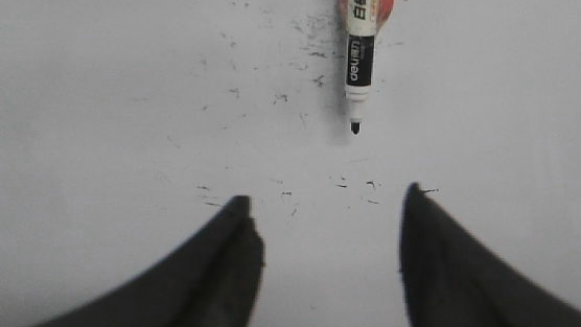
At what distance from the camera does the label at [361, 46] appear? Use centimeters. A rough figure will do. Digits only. 26
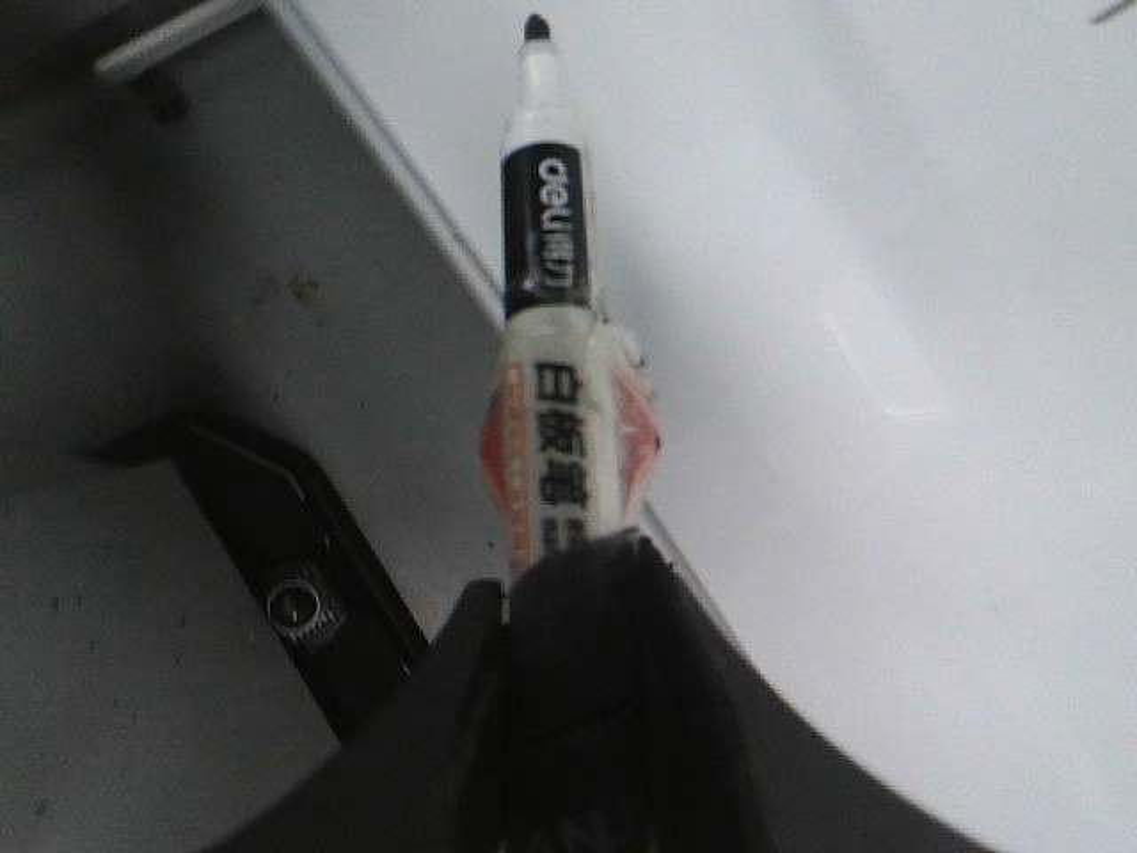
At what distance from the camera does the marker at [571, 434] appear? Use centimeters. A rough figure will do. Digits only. 12
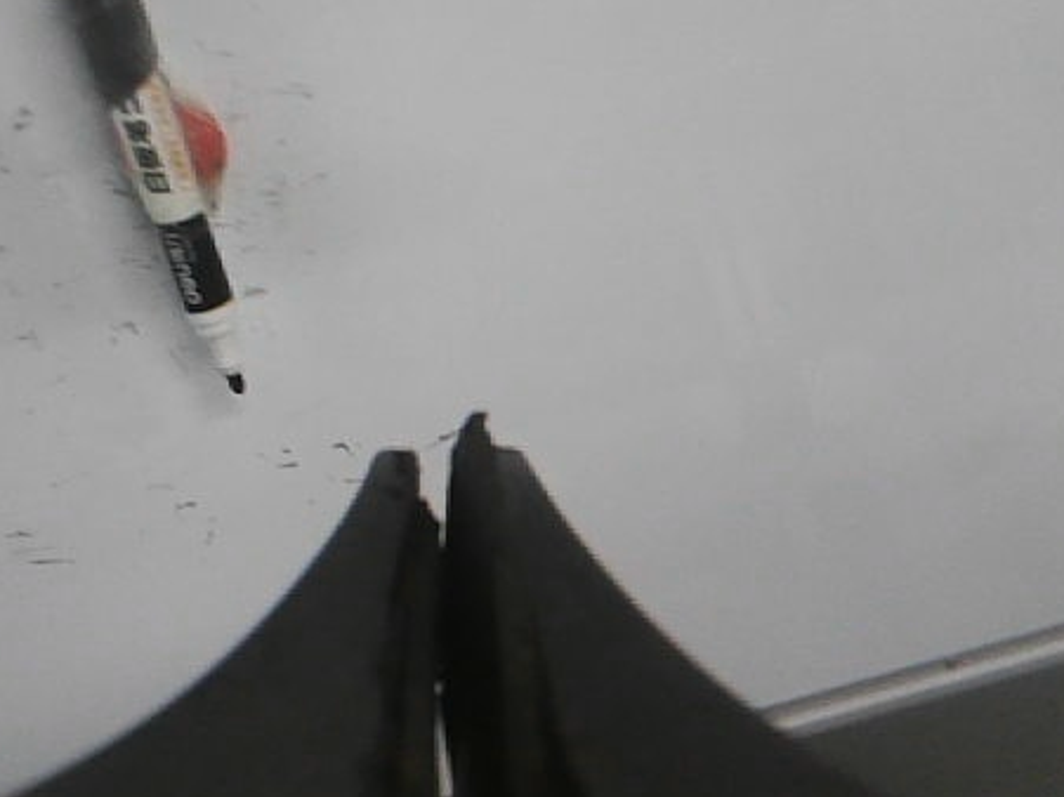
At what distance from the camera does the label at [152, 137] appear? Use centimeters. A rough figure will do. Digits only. 31
